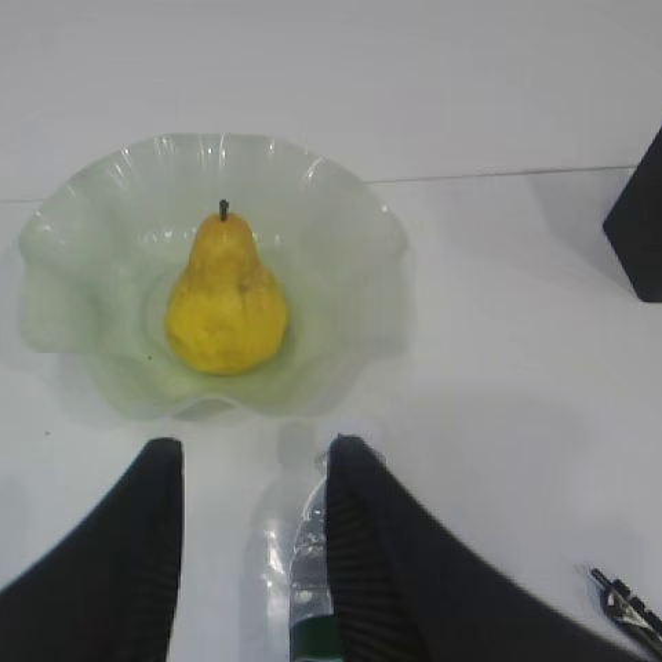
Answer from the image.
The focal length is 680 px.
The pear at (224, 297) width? roughly 0.062 metres
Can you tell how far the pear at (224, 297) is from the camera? Maybe 0.345 metres.
